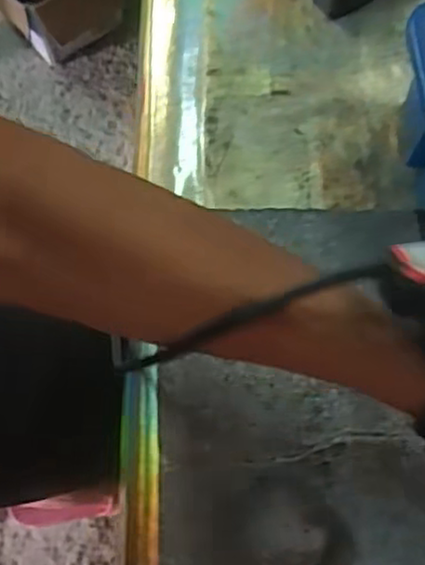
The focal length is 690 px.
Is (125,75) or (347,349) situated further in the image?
(125,75)

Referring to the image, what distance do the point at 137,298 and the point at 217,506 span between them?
11.6 cm

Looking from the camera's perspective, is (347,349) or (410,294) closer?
(410,294)

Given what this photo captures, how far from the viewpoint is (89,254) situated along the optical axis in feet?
0.785

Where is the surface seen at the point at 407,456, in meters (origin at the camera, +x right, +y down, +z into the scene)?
(0.089, 0.079, 0.314)

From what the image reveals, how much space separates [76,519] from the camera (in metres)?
0.848

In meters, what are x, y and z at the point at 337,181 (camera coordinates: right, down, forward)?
(0.075, -0.060, 0.413)

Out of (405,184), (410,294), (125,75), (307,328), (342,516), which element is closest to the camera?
(410,294)

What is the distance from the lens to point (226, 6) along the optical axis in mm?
445

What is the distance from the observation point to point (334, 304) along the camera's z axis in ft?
0.778

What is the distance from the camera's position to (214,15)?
1.451ft

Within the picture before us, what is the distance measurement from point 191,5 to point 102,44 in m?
0.646

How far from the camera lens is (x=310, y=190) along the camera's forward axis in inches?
16.23

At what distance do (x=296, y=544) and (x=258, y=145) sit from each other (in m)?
0.231

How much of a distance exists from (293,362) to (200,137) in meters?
0.205

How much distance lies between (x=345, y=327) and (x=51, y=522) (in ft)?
2.276

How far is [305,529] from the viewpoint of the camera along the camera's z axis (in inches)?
11.22

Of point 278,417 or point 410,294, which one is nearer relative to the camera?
point 410,294

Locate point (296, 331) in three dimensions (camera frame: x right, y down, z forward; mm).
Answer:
(29, 17, 241)

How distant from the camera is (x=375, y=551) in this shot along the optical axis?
302 mm

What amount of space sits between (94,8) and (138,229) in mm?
807

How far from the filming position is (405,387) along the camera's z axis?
0.241m

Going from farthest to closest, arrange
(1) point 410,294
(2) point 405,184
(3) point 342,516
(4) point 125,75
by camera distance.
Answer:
1. (4) point 125,75
2. (2) point 405,184
3. (3) point 342,516
4. (1) point 410,294
